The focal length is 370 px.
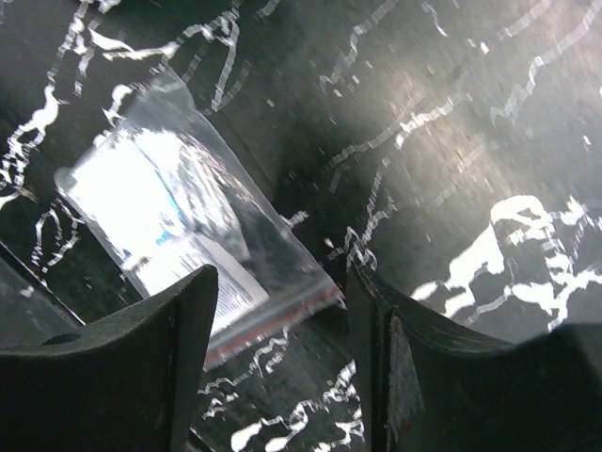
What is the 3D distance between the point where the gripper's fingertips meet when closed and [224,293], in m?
0.046

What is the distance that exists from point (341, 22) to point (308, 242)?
0.310 feet

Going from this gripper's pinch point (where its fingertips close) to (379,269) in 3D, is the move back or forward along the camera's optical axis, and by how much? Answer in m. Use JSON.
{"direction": "forward", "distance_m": 0.022}

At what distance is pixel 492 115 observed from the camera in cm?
14.8

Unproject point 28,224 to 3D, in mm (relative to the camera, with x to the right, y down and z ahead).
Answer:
(-149, -3, 200)

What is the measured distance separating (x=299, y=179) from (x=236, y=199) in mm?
30

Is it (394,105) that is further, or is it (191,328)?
(394,105)

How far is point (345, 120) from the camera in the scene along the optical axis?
15.9 cm

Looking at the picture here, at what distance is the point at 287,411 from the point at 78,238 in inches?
5.71

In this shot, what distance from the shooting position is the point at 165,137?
6.37 inches

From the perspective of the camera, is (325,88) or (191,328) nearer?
(191,328)

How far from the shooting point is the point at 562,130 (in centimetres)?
14.5

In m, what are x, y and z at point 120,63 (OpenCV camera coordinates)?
(-0.084, -0.077, 0.170)

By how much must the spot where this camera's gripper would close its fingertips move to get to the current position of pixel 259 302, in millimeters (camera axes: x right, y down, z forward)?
(-13, 19, 33)

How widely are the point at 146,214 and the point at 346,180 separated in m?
0.091

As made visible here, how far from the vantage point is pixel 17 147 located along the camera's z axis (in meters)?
0.190

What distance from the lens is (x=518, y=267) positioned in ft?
0.524

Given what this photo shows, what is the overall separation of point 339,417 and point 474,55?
0.593ft

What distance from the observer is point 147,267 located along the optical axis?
174 millimetres

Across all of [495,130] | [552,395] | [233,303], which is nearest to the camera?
[552,395]

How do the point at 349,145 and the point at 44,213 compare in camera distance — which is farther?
the point at 44,213

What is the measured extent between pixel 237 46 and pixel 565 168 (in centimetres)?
14.6

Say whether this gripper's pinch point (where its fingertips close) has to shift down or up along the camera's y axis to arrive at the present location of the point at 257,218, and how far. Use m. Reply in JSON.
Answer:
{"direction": "up", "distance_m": 0.022}

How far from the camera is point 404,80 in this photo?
0.151m

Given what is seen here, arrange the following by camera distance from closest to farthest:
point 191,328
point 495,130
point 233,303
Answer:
point 191,328
point 495,130
point 233,303

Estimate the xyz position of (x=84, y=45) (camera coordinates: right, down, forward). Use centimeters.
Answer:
(-10.2, -8.6, 17.1)

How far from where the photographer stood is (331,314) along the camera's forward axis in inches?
7.10
